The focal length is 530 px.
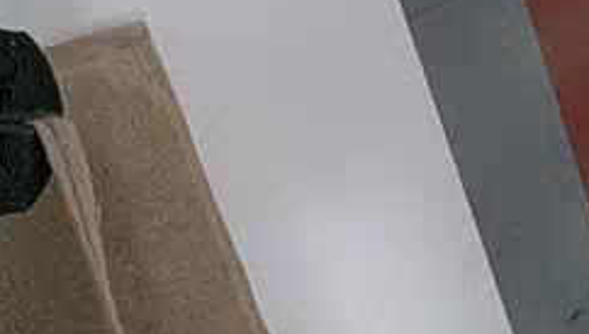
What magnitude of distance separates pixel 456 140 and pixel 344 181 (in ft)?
4.642

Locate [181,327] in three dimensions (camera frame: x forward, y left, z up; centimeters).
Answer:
(30.5, 6.5, -9.2)

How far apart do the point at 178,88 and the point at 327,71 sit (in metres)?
0.114

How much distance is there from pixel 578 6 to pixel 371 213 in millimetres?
2174

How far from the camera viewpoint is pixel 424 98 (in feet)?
1.406

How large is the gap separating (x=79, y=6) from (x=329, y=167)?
19.4 centimetres

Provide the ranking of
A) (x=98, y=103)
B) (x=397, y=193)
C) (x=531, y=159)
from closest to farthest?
(x=98, y=103)
(x=397, y=193)
(x=531, y=159)

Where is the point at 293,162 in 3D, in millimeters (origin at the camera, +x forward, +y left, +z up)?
(355, 2, 4)

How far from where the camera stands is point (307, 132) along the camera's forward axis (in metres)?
0.362

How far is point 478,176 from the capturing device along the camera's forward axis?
1.769 meters

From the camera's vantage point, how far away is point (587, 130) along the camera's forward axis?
216.6cm

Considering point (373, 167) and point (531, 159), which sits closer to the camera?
point (373, 167)

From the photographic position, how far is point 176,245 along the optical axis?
303 millimetres

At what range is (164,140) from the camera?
29.9 centimetres

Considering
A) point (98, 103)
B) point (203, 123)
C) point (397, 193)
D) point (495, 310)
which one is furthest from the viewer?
point (495, 310)

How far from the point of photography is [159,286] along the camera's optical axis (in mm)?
297

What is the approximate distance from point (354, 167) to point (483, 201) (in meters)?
1.508

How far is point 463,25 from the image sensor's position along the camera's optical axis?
5.728 ft

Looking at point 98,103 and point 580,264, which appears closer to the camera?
point 98,103

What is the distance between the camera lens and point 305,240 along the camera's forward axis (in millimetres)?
360

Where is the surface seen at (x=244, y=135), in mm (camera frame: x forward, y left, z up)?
(333, 32, 20)

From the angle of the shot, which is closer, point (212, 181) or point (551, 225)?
point (212, 181)

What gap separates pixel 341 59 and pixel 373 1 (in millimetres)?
58
